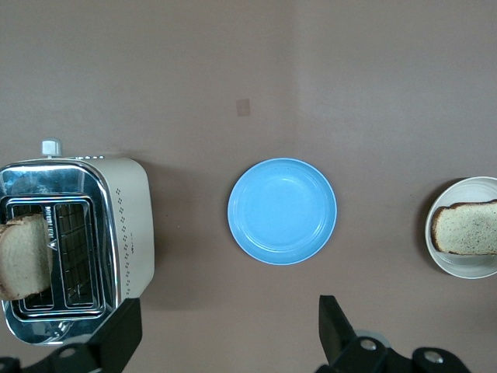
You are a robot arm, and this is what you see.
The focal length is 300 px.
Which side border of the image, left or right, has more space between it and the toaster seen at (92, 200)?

Right.

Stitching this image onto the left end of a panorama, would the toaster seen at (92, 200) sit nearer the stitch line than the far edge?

No.

